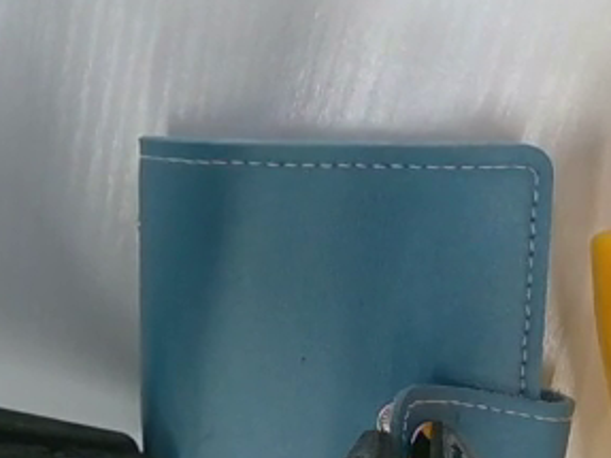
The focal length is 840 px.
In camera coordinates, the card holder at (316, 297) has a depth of 15 cm.
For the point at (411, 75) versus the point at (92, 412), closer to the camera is the point at (411, 75).
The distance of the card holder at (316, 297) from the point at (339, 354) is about 1 cm.
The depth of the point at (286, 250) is 15 cm.
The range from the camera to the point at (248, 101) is 17 cm.
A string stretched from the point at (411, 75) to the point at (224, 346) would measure 6 cm.
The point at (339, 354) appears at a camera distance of 16 cm.
